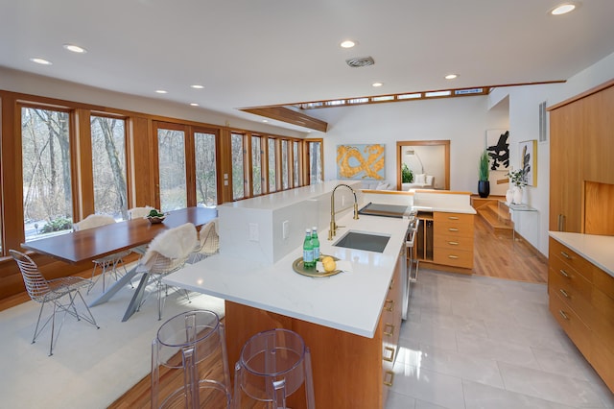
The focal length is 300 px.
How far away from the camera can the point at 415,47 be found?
7.95ft

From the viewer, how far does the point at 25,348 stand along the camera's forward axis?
2.32 m

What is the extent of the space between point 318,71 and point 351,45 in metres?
0.75

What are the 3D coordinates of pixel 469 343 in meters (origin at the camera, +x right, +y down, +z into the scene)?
(1.29, 1.10, 2.37)

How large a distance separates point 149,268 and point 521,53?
12.4ft

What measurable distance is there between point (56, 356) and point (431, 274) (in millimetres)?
3819

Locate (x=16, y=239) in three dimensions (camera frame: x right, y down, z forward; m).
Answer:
(-3.16, 0.38, 3.24)

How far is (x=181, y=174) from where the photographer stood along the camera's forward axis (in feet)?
17.0

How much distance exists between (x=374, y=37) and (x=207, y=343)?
7.44 feet

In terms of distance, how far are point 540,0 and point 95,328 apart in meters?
4.00

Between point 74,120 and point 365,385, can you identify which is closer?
point 365,385

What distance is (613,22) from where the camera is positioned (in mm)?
2002

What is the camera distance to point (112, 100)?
398 centimetres

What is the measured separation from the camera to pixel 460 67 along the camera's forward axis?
9.67 ft

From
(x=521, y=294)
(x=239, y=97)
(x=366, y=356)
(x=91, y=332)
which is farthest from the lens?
(x=239, y=97)

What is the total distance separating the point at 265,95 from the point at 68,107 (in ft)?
7.76

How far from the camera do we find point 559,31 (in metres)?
2.12

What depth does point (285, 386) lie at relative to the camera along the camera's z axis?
3.29ft

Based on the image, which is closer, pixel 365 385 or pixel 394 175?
pixel 365 385

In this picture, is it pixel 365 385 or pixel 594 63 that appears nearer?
pixel 365 385

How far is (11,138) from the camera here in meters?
3.14

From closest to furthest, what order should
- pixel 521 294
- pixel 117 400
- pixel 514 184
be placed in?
pixel 117 400
pixel 521 294
pixel 514 184

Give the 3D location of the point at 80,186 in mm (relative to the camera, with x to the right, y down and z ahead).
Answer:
(-2856, -223, 3746)
